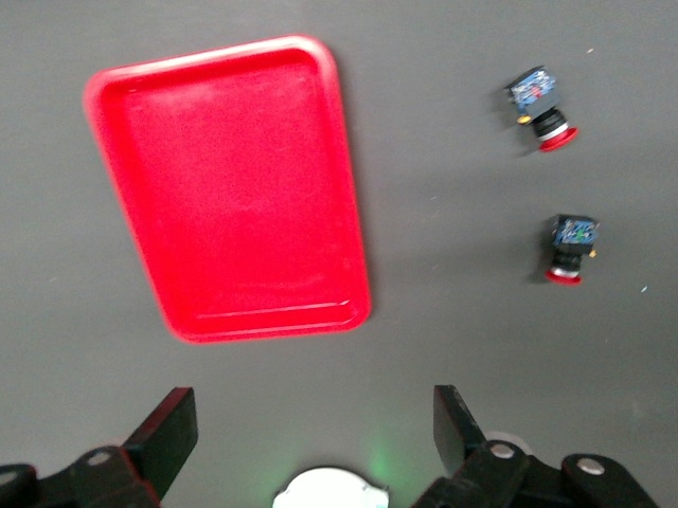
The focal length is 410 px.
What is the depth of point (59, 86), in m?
0.45
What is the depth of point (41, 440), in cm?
67.4
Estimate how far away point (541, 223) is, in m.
0.47
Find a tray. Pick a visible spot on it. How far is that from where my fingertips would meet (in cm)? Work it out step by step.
Where the fingertips would meet: pixel (316, 413), depth ≈ 16.4 cm
Tray: pixel (233, 189), depth ≈ 48.4 cm
Ahead = object depth - fingertip depth = 48.4 - 16.4 = 32.0 cm
Right of the fingertips ≈ -11.8 cm
Down from the fingertips ≈ -14.3 cm
Distance = sqrt(ahead^2 + right^2 + down^2) = sqrt(32.0^2 + (-11.8)^2 + (-14.3)^2) = 37.0 cm
